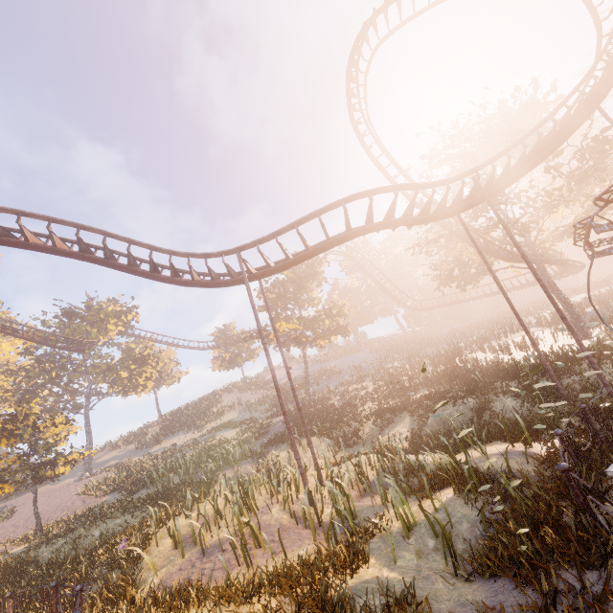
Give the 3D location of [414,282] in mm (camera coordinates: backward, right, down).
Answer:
(-70938, 24939, -5653)

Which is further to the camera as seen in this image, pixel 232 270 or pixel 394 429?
pixel 394 429

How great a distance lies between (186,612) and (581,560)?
7172 millimetres

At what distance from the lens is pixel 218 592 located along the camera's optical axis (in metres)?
6.28

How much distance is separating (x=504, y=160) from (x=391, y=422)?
21.3 meters

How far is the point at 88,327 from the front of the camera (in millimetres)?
35125

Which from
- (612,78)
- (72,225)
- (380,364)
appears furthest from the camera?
(380,364)

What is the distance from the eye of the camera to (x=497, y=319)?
44.4 m

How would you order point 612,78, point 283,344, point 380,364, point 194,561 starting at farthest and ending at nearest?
point 380,364 → point 283,344 → point 612,78 → point 194,561

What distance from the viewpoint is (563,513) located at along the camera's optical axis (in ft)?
15.9

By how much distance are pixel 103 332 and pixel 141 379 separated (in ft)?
23.7

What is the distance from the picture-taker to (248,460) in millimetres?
19109

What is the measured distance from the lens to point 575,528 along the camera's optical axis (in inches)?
168

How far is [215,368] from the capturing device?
2143 inches

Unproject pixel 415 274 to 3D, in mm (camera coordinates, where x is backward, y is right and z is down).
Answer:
(-72188, 25604, -7557)

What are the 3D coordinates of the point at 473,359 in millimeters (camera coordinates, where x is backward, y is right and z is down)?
(-22812, 12440, 3957)

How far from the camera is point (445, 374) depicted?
2445cm

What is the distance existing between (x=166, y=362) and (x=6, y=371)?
65.0 feet

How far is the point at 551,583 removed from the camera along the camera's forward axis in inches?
143

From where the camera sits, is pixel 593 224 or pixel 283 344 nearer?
pixel 593 224

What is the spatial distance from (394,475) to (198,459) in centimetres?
1526

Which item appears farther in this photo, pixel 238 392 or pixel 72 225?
pixel 238 392

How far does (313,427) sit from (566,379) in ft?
47.5
